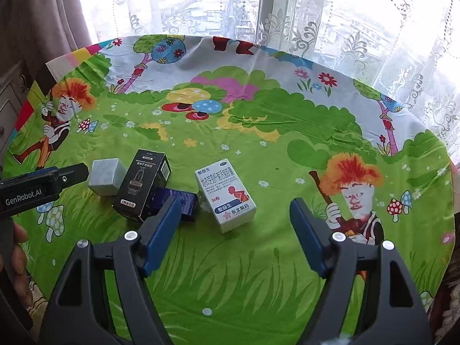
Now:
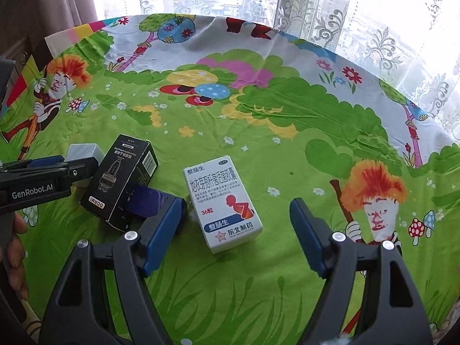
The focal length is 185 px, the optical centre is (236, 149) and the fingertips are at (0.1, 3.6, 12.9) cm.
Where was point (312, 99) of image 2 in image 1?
[292, 107]
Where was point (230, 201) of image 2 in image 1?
[231, 190]
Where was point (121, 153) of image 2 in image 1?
[143, 164]
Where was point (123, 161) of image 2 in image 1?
[146, 170]
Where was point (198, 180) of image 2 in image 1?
[206, 178]
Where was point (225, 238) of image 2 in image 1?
[230, 216]
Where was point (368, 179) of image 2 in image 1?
[344, 168]
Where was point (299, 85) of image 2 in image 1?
[280, 95]
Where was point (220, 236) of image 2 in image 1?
[226, 215]
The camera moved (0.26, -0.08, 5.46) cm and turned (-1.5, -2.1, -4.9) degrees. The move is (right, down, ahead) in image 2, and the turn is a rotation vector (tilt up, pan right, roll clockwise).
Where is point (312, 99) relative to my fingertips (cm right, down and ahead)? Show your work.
Match in image 1: (292, 107)
Lens distortion: small
Corrected for the turn = (292, 107) rotated by (1.5, 2.1, 4.9) degrees = (304, 107)
Parallax in x = 304 - 312 = -8 px, too small to triangulate
Depth ≈ 26.3 cm
Right of the camera ≈ 12.0 cm
Down from the camera ≈ -7.7 cm
Offset = (right, down, depth) - fingertips = (12.0, -7.7, 26.3) - (0.1, 3.6, 12.9) = (11.9, -11.3, 13.4) cm
Between the fingers? no
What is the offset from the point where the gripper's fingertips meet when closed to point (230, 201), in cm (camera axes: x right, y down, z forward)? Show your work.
Match in image 1: (231, 190)
Lens distortion: small
Corrected for the turn = (231, 190) rotated by (1.5, 2.1, 4.9) degrees = (235, 185)
Parallax in y = 185 - 201 = -16 px
Pixels from centre = 185 - 149 = 36 px
Depth = (focal length * move down - pixels from centre * move ahead) / parallax = (185 * (-0.08) - 36 * 5.46) / (-16) = (-14.8 - 196.56) / (-16) = -211.36 / (-16) = 13.2 cm
Right of the camera ≈ -0.4 cm
Down from the camera ≈ 3.9 cm
Offset = (right, down, depth) - fingertips = (-0.4, 3.9, 13.2) - (0.1, 3.6, 12.9) = (-0.5, 0.3, 0.3) cm
Between the fingers? yes
